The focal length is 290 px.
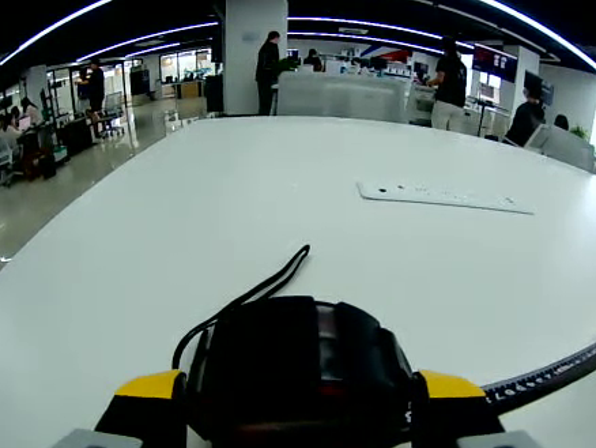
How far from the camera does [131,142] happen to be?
3534mm

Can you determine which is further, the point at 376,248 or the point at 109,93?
the point at 109,93

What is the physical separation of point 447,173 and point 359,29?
6229 millimetres

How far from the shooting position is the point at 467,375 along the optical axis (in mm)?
140

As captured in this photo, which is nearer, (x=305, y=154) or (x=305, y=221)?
(x=305, y=221)

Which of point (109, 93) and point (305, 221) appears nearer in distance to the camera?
point (305, 221)

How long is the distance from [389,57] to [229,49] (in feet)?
10.68

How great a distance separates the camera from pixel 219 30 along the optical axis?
14.829 ft

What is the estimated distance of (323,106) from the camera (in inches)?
35.99

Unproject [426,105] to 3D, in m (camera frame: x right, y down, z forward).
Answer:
(1.333, -1.273, 2.626)

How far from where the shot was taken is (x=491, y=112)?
3.21m

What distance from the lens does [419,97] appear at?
2656 mm

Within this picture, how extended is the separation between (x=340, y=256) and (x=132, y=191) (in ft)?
1.07

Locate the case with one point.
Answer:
(301, 377)

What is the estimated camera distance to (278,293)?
0.21 m

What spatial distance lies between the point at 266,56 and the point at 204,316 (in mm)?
4022

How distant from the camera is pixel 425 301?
200 mm

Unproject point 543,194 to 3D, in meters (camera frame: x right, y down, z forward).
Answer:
(0.509, -0.074, 0.433)
